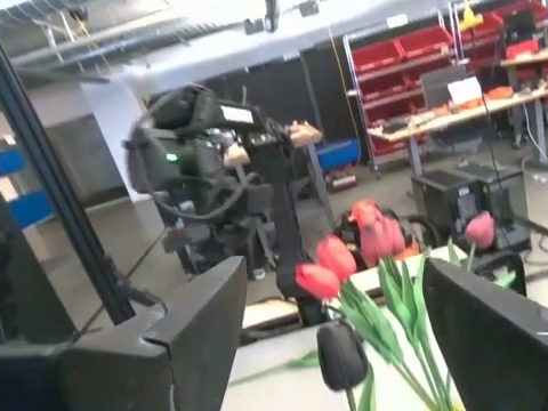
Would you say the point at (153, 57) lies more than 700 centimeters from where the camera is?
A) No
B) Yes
A
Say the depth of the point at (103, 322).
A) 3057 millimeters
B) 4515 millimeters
A
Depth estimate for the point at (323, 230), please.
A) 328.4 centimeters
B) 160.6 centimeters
A
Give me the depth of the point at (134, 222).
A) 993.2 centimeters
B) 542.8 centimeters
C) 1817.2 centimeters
B
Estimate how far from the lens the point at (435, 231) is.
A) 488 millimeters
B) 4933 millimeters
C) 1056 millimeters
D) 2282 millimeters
D
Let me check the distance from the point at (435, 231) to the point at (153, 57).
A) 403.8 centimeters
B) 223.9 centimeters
A
